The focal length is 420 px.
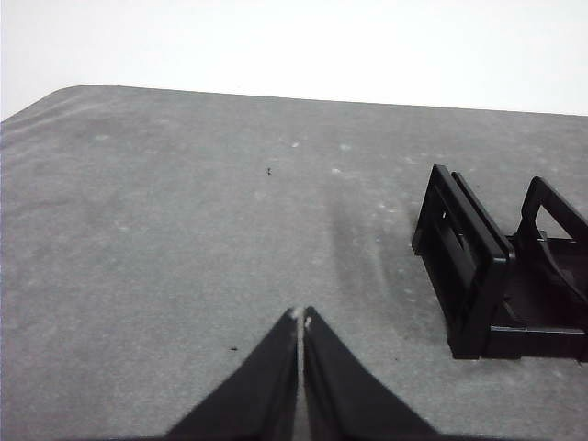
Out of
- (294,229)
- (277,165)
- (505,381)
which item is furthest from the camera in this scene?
(277,165)

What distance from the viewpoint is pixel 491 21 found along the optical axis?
63.3cm

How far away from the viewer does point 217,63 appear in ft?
2.202

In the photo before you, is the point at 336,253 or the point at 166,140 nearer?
the point at 336,253

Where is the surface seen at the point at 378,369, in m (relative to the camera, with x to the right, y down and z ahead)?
(0.047, 0.091, 0.254)

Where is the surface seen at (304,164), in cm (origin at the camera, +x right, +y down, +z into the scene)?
(0.4, -6.6, 49.1)

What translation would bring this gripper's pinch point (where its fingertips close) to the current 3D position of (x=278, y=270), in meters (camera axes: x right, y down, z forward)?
(-0.018, 0.009, 0.203)

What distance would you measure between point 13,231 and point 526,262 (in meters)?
0.423

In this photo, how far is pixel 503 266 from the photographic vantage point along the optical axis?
22.4 cm

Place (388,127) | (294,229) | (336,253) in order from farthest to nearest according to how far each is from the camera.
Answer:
(388,127) → (294,229) → (336,253)

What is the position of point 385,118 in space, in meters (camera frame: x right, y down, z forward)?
(0.132, -0.161, 0.652)

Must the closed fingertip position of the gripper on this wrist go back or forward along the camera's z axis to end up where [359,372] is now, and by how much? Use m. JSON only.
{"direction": "back", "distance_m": 0.038}

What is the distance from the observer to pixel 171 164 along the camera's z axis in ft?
1.538

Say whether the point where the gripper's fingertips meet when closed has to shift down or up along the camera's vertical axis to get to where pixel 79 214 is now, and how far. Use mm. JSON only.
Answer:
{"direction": "up", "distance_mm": 35}

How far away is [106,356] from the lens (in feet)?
0.821

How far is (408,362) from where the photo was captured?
261 mm

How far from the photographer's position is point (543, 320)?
0.297 meters

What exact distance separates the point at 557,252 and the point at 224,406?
323mm

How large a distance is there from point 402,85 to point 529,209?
0.415 meters

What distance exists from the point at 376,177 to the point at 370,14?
305 mm

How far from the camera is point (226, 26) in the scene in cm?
64.1

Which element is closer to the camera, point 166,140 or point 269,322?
point 269,322

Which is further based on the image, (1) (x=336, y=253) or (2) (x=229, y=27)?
(2) (x=229, y=27)

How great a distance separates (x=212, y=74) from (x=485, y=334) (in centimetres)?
58.4

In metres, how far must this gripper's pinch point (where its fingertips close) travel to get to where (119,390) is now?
0.162

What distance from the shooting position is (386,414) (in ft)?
0.235

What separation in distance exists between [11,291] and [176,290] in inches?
4.38
